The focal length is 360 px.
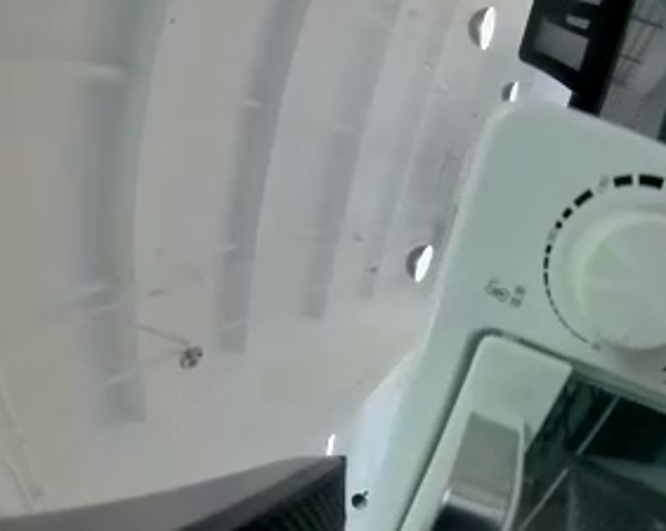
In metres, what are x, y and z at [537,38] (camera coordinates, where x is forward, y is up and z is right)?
(0.529, 0.438, 0.351)

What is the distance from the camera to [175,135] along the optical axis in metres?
2.783

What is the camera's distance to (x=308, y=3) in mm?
3134

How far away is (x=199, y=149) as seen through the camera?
300.3 centimetres

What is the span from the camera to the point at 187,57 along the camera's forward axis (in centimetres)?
258.0

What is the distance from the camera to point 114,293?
2.736 m

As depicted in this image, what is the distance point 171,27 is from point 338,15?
1.865 m

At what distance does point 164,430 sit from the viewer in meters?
3.255

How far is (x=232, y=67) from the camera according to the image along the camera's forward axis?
2.913 m

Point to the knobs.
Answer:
(636, 270)

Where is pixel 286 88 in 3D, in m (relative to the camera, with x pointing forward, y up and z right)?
(3.426, 1.715, -0.510)

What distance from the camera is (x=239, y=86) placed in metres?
3.052
